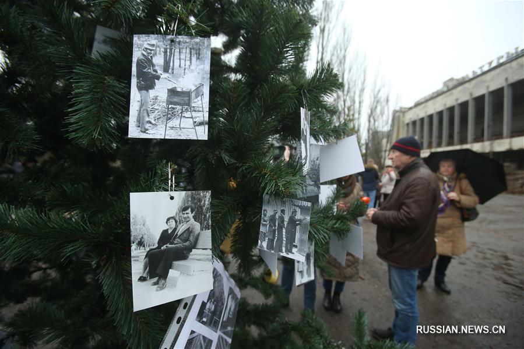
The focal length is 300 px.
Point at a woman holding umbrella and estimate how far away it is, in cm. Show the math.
Pixel: (449, 221)
Edge pixels: (438, 288), (454, 161)
Size in the image = √((454 - 438)² + (288 - 161)²) = 128 px
Real size ≈ 156.1 cm
Depth = focal length × real size / size in the image = 300 × 156.1 / 128 = 365.9 cm
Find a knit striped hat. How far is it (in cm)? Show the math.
Pixel: (407, 145)
Edge pixels: (393, 143), (419, 149)
Size in the image = √((419 - 393)² + (149 - 143)²) = 27 px
Real size ≈ 25.2 cm
Depth = focal length × real size / size in the image = 300 × 25.2 / 27 = 280.0 cm
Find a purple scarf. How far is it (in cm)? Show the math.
Pixel: (445, 195)
Edge pixels: (442, 214), (447, 177)
Size in the image = √((447 - 442)² + (214 - 177)²) = 37 px
Real size ≈ 45.2 cm
Depth = focal length × real size / size in the image = 300 × 45.2 / 37 = 366.5 cm
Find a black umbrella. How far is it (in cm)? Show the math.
Pixel: (474, 171)
Edge pixels: (431, 152), (507, 188)
Size in the image = √((507 - 431)² + (188 - 152)²) = 84 px
Real size ≈ 97.5 cm
Depth = focal length × real size / size in the image = 300 × 97.5 / 84 = 348.2 cm
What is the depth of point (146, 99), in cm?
103.0
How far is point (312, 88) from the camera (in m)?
1.266
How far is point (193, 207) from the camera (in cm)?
102.4
